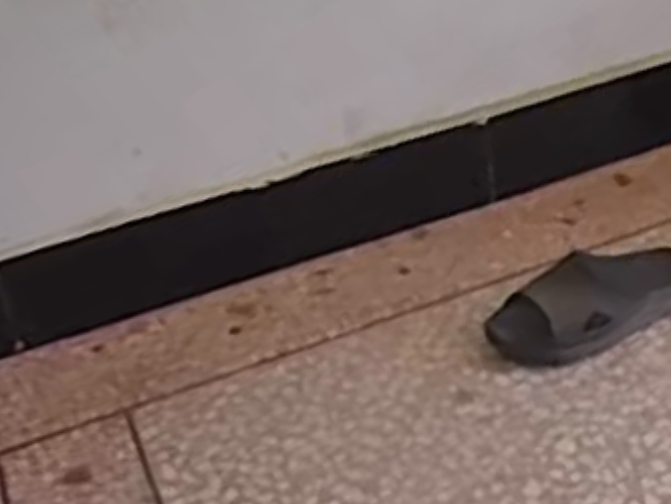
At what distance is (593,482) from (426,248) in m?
0.51

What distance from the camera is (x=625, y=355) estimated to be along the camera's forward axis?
1339mm

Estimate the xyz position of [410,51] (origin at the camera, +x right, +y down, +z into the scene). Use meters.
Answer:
(0.095, -0.257, 1.562)

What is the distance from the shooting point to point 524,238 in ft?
5.17

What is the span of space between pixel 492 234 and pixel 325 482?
484mm

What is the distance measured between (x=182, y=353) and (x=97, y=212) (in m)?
0.20

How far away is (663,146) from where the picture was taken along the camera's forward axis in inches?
66.68

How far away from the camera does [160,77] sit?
4.957 feet

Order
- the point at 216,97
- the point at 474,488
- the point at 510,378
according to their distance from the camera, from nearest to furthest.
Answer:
the point at 474,488 → the point at 510,378 → the point at 216,97

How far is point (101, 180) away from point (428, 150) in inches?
16.44

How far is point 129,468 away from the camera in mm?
1336

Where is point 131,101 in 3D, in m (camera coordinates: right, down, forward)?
(-0.244, -0.181, 1.507)

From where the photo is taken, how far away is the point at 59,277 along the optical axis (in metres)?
1.56

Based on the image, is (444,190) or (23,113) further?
(444,190)

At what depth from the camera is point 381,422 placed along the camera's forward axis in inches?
51.59

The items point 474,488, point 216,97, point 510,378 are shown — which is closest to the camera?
point 474,488

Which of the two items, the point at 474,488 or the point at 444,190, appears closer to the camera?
the point at 474,488

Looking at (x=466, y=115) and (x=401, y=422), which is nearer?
(x=401, y=422)

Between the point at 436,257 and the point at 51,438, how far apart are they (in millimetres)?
528

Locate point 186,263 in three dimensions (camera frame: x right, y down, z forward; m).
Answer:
(-0.189, 0.014, 1.592)

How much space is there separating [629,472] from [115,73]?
0.77 m

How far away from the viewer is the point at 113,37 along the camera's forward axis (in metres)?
1.53

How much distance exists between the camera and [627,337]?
1357mm
